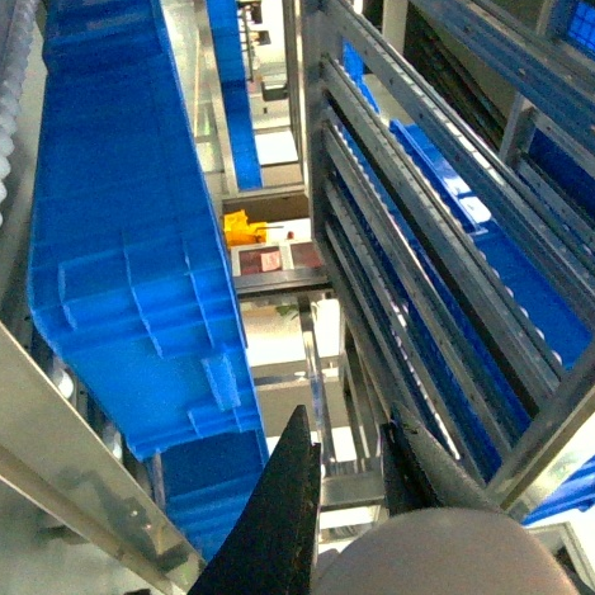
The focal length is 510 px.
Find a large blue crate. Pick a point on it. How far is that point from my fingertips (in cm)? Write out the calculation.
Where the fingertips would meet: at (337, 417), depth ≈ 10.0 cm
Large blue crate: at (133, 300), depth ≈ 39.8 cm
Forward = object depth − fingertip depth = 39.8 − 10.0 = 29.8 cm
Right of the fingertips ≈ -13.3 cm
Down from the fingertips ≈ -2.4 cm
Total distance = √(forward² + right² + down²) = √(29.8² + (-13.3)² + (-2.4)²) = 32.7 cm
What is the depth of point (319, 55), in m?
1.07
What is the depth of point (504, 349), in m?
0.71
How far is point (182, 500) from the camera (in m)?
0.69
